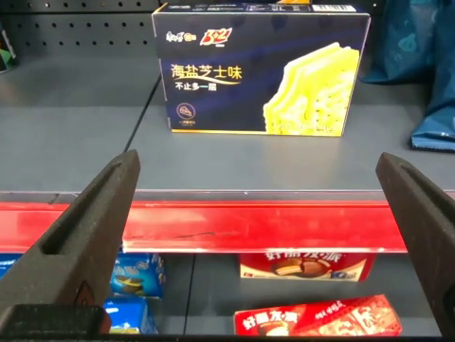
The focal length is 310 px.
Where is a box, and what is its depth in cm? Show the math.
Position in the image: (263, 71)
Edges: (159, 65), (358, 71)
Size in pixels = sqrt((358 - 159)^2 + (71 - 65)^2) = 199 px
Actual size ≈ 18.3 cm
Distance = focal length * actual size / size in pixels = 310 * 18.3 / 199 = 28.5 cm
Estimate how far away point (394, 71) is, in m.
0.401
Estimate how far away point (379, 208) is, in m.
0.239
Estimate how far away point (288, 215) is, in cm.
24.1
